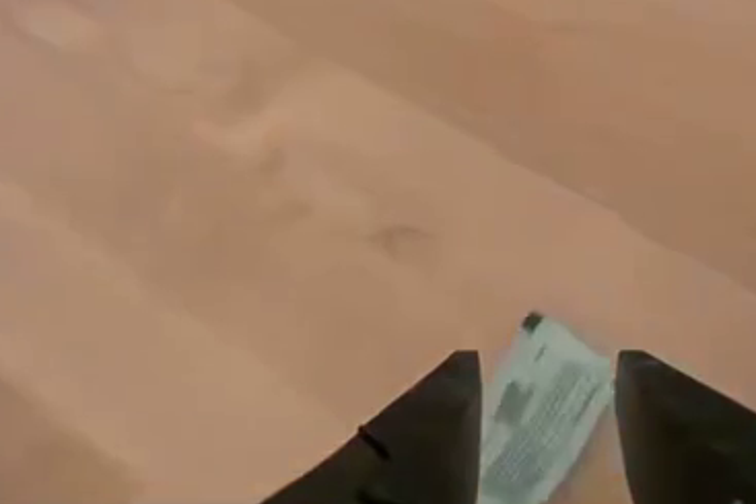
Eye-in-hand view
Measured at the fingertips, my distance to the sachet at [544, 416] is 0.079 m.
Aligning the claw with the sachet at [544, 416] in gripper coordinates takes 0.007 m to the right and 0.048 m down.
